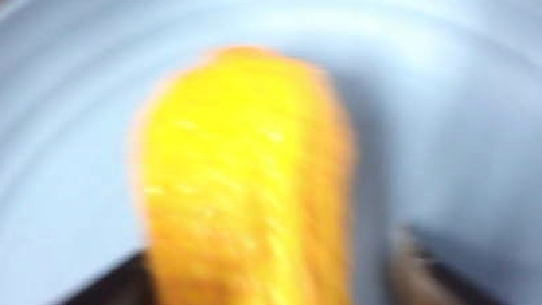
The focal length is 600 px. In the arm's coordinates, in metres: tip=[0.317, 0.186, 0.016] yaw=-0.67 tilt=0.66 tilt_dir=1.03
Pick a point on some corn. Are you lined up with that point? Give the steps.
Corn: pixel (245, 251)
Spot straight below the gripper: (283, 257)
Gap right in the picture ≈ -0.004 m
Gap up in the picture ≈ -0.003 m
Picture right, in the arm's axes = (cos(yaw), sin(yaw)) = (cos(-0.67), sin(-0.67)) = (0.784, -0.621)
Picture up, in the arm's axes = (-sin(yaw), cos(yaw)) = (0.621, 0.784)
Move = gap right × picture right + gap up × picture up = -0.004 × (0.784, -0.621) + (-0.003) × (0.621, 0.784) = (-0.005, 0.000) m
Goal = tip + move = (0.317, 0.186) + (-0.005, 0.000) = (0.312, 0.186) m
Distance to move = √((-0.005)² + 0.000²) = 0.005 m
Lined up (within 0.02 m)? 0.005 < 0.02, so yes
